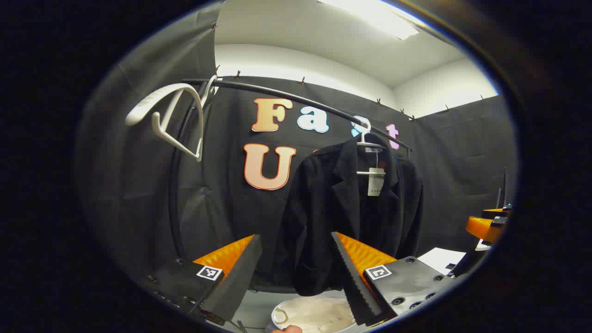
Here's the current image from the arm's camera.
Tell me whether the spot at (234, 230) is closer to the camera than the black jacket at (351, 217). Write 1 for yes and 0 for no.
Answer: 0
Tell me whether the spot at (343, 82) is closer to the camera than the black clothes rail at (286, 95). Write 1 for yes and 0 for no.
Answer: 0
Tell me whether the spot at (267, 238) is closer to the camera than the spot at (181, 209). Write 1 for yes and 0 for no.
Answer: 0
Tell me whether the spot at (317, 87) is closer to the camera than the spot at (221, 169). Write 1 for yes and 0 for no.
Answer: 0
